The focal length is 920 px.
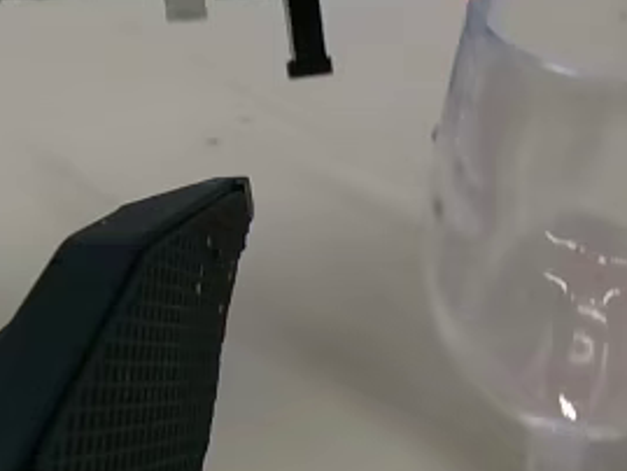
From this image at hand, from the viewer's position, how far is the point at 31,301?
74mm

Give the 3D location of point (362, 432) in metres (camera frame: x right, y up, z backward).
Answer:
(0.016, -0.063, -0.304)

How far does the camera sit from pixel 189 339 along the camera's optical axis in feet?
0.289

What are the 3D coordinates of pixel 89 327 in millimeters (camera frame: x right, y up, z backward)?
(-16, -6, -70)

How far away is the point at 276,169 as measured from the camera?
0.427 meters

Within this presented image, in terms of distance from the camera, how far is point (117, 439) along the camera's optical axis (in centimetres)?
7.3

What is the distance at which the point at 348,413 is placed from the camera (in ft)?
1.017

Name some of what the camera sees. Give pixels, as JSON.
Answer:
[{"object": "clear stemmed wine glass", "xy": [604, 192]}]

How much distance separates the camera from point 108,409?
0.071 m

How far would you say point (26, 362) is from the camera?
0.225 ft

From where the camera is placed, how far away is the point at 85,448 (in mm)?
68
